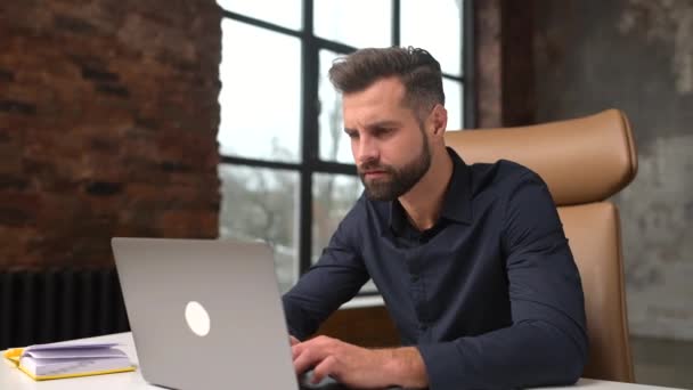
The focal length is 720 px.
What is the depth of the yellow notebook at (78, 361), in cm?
119.9
